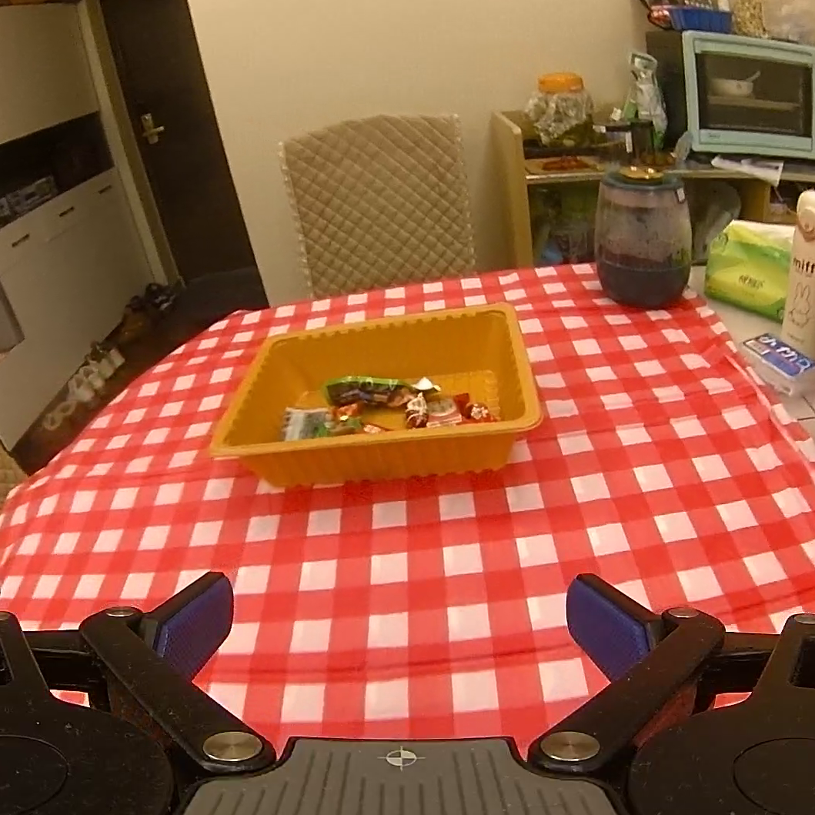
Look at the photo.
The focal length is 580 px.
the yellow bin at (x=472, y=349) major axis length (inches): 11.2
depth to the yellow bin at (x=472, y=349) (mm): 615
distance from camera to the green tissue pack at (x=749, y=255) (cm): 62.3
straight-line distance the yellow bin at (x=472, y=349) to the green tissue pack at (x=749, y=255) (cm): 40.5
